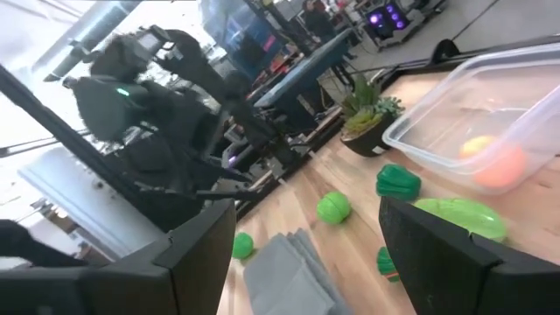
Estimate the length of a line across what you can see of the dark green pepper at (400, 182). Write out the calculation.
Actual size ≈ 5.2 cm
Edge pixels: (377, 178), (420, 186)
Size in the image = √((420 - 377)² + (186 - 178)²) = 44 px
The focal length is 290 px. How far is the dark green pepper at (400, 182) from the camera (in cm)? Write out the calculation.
Depth = focal length · actual size / size in the image = 290 · 5.2 / 44 = 34.3 cm
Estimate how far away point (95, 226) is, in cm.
349.7
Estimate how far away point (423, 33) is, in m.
3.988
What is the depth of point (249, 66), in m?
1.354
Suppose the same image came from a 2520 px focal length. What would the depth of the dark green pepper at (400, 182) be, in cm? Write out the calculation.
Depth = focal length · actual size / size in the image = 2520 · 5.2 / 44 = 297.8 cm
